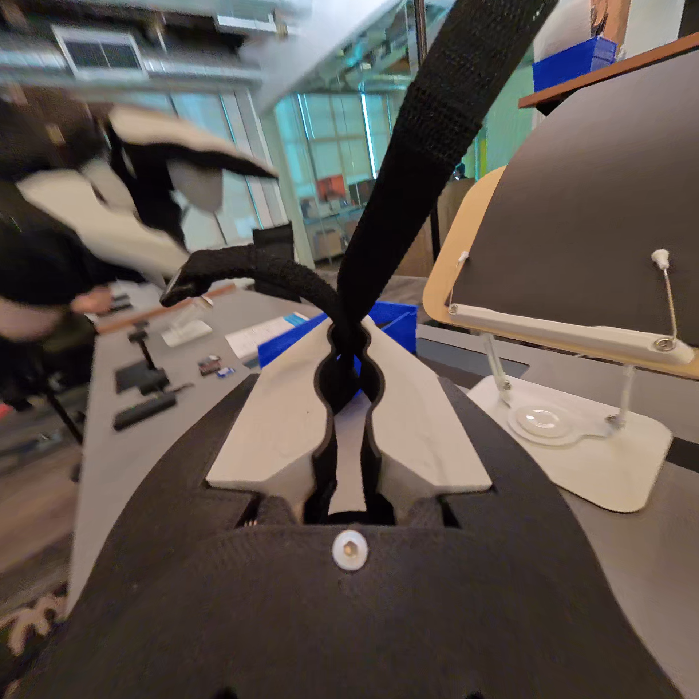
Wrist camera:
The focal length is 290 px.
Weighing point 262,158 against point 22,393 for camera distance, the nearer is point 22,393.
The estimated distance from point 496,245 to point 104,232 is thirty-nine centimetres.
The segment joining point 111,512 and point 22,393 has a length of one hundred eighty-nine centimetres.
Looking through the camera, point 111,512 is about forty-three centimetres away.
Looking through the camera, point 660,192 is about twenty-eight centimetres away.
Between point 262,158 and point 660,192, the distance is five hundred forty-one centimetres.
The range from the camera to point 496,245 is thirty-eight centimetres.
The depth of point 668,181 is twenty-eight centimetres.
